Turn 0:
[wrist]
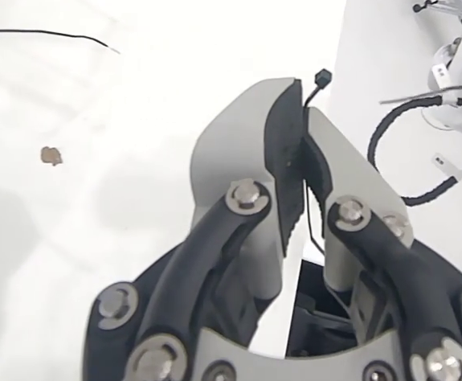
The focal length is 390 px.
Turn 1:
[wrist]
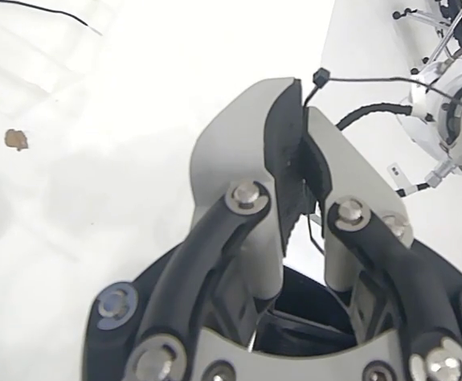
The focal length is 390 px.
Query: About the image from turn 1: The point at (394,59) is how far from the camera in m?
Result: Around 2.622 metres
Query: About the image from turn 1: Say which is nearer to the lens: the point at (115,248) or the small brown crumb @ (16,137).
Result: The small brown crumb @ (16,137)
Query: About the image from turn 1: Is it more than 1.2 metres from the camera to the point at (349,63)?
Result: Yes
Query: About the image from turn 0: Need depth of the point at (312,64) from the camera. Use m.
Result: Around 0.483 metres
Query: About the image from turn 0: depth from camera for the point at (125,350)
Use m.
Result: Around 0.076 metres
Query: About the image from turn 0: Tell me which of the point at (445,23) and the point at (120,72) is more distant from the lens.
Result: The point at (445,23)
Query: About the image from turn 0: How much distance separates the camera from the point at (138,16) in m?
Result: Around 0.327 metres
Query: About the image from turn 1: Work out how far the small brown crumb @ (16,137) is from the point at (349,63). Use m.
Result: Around 2.175 metres
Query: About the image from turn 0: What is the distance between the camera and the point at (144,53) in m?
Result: Around 0.325 metres
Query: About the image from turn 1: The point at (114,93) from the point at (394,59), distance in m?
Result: Around 2.809 metres
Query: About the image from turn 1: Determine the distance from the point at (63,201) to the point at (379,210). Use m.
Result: Around 0.227 metres
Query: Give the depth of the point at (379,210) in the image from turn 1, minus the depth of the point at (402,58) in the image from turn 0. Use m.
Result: -2.225 metres
